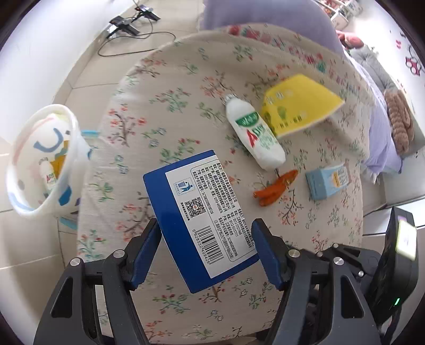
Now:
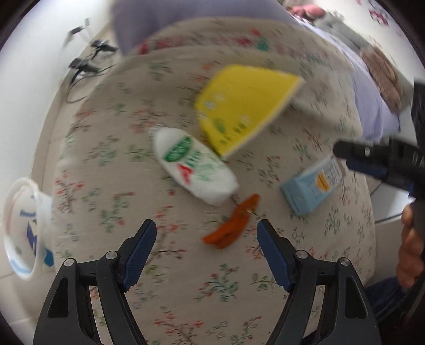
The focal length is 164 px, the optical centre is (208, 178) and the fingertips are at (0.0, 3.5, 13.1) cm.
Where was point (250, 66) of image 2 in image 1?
[312, 79]
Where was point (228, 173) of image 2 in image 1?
[281, 149]
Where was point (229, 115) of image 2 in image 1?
[292, 108]
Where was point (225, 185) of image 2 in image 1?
[279, 156]
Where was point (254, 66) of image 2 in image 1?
[314, 80]
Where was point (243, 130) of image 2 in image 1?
[299, 122]
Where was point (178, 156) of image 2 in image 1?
[247, 123]
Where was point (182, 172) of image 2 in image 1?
[249, 137]
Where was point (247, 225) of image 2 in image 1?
[282, 194]
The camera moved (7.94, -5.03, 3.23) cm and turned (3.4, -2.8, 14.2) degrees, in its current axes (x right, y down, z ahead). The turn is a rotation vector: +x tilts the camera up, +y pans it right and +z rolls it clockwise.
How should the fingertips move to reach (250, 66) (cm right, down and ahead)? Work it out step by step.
In image 1: (312, 79)
Lens distortion: too large to triangulate
Estimated depth ≈ 16.7 cm
Right of the camera ≈ 5.4 cm
Down from the camera ≈ -14.3 cm
Offset = (right, down, depth) - fingertips = (5.4, -14.3, 16.7) - (0.0, 3.5, 13.1) = (5.4, -17.8, 3.6) cm
Between the fingers? no
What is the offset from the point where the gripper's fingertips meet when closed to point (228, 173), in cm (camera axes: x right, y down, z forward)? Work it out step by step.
In image 1: (281, 149)
Lens distortion: too large to triangulate
Estimated depth ≈ 18.1 cm
Right of the camera = (x - centre x) * depth / focal length = (228 - 208) * 18.1 / 164 = 2.2 cm
Down from the camera = (y - centre y) * depth / focal length = (173 - 178) * 18.1 / 164 = -0.6 cm
Offset = (right, down, depth) - fingertips = (2.2, -0.6, 18.1) - (0.0, 3.5, 13.1) = (2.2, -4.1, 5.0) cm
Between the fingers? no
